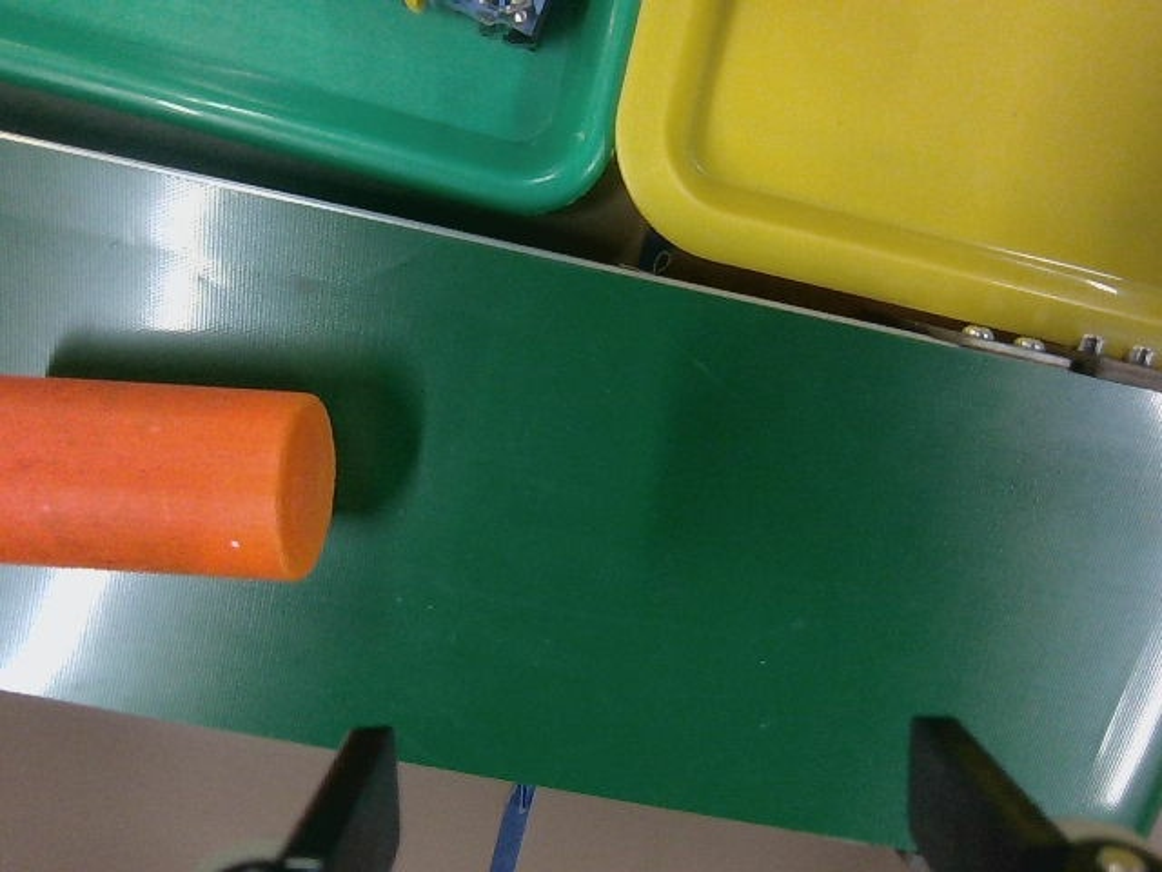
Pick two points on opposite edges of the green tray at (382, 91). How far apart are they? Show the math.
True size ~ 14.4 cm
Opposite edges: (106, 106), (614, 106)
Apparent size = 614 - 106 = 508 px
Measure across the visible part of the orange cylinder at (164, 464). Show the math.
True size ~ 4.2 cm
Opposite edges: (158, 572), (170, 385)
Apparent size = sqrt((170 - 158)**2 + (572 - 385)**2) = 187 px
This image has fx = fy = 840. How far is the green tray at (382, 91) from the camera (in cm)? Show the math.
Depth = focal length * true size / apparent size = 840 * 14.4 / 508 = 23.8 cm
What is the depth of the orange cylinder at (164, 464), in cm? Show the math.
Depth = focal length * true size / apparent size = 840 * 4.2 / 187 = 18.9 cm
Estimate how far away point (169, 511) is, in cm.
18.1
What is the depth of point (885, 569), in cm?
22.9
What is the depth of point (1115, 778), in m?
0.246
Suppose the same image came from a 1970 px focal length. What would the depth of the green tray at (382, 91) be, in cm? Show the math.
Depth = focal length * true size / apparent size = 1970 * 14.4 / 508 = 55.8 cm
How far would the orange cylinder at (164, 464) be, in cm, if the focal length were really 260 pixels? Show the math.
Depth = focal length * true size / apparent size = 260 * 4.2 / 187 = 5.8 cm
